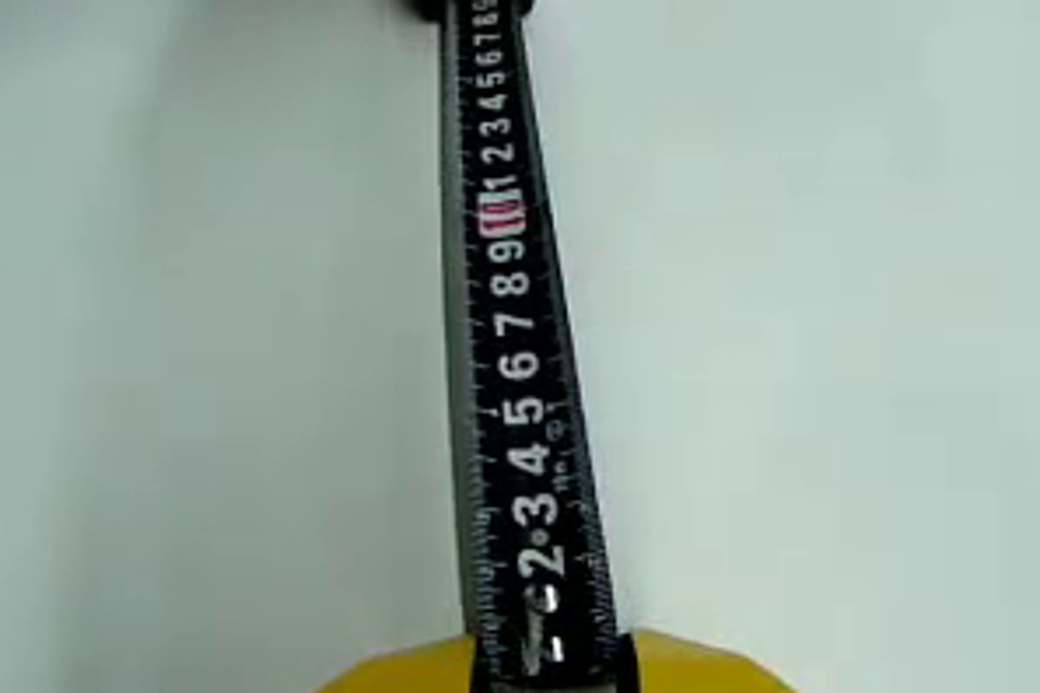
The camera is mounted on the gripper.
1. Would the black tape measure make it through a 1 centimeter-wide passage?
No.
2. Find the depth of the black tape measure.
12.3 centimeters.
